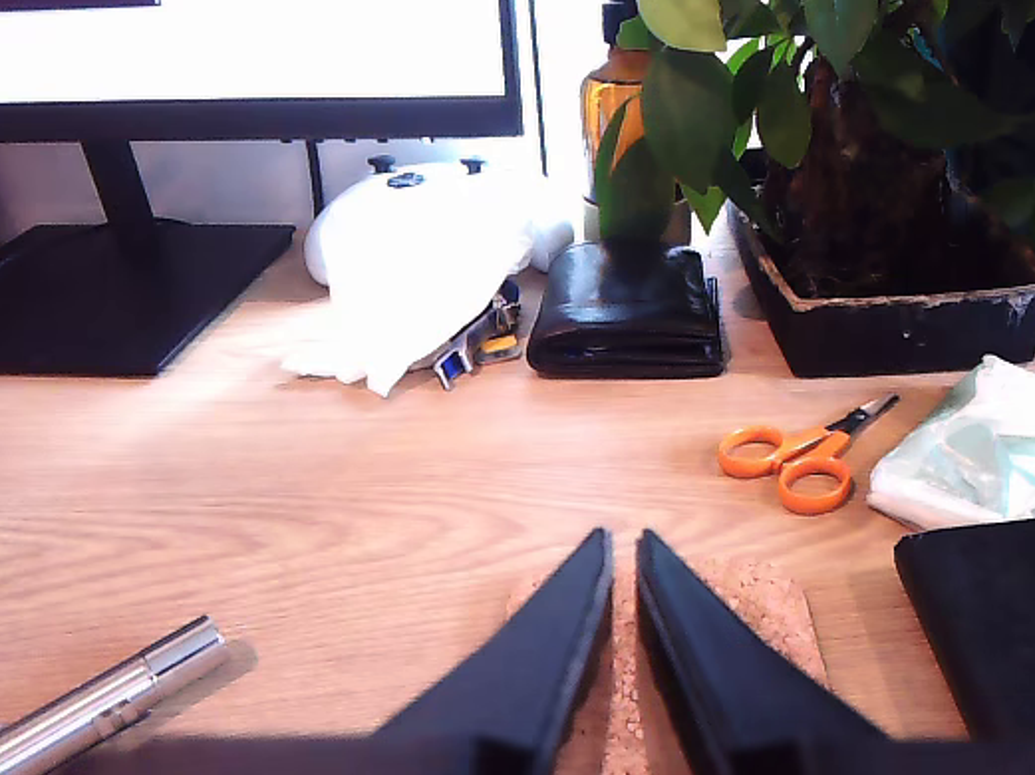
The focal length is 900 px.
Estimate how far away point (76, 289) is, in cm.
53.5
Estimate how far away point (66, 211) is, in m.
0.627
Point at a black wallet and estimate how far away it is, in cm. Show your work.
Position in the image: (628, 310)
Endpoints: (541, 310), (718, 310)
Apparent span = 718 − 541 = 177 px
Physical span ≈ 8.8 cm
Depth = focal length × physical span ÷ apparent span = 900 × 8.8 ÷ 177 = 44.7 cm
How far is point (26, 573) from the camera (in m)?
0.336
